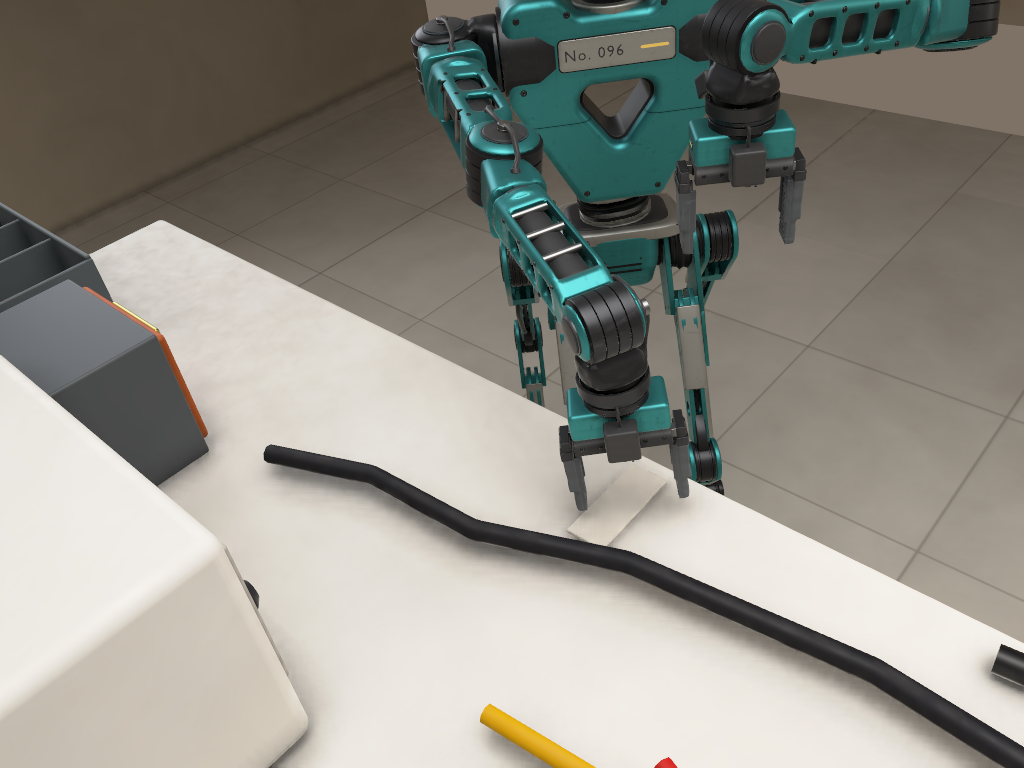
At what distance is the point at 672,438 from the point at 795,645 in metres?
0.212

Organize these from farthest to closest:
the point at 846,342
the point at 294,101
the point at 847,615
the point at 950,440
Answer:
the point at 294,101 > the point at 846,342 > the point at 950,440 > the point at 847,615

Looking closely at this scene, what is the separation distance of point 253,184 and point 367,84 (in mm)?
1031

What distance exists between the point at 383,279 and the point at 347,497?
6.344ft

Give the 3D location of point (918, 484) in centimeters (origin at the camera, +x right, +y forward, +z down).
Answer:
(89.5, 191.5, 22.1)

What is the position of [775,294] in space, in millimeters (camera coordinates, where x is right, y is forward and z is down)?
(766, 2528, -260)

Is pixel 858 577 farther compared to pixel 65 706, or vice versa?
pixel 858 577

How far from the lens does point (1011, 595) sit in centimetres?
167.5

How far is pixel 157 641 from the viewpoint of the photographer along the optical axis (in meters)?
0.595

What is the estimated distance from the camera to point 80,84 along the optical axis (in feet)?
10.770

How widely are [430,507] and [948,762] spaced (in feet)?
1.687

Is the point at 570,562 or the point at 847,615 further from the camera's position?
the point at 570,562

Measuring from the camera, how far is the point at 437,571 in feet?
2.919

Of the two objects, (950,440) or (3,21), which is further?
(3,21)

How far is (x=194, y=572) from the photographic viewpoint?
1.964ft

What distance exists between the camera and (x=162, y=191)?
3.591 m

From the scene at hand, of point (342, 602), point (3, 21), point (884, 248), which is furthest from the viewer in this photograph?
point (3, 21)

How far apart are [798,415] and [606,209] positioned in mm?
1018

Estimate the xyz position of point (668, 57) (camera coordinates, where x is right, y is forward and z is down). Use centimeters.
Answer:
(20.9, 116.3, -43.6)

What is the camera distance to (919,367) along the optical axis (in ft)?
7.254

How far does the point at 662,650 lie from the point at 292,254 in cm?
253.2

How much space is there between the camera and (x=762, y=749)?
0.708 meters

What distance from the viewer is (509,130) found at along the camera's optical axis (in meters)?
0.930
